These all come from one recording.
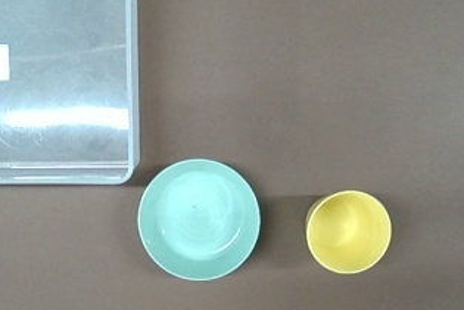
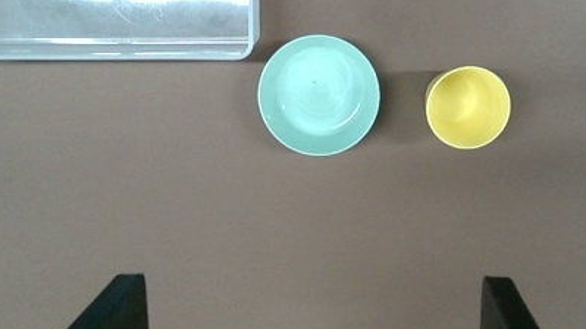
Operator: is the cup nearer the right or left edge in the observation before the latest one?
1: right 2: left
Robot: 1
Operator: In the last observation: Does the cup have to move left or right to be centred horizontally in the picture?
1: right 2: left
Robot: 2
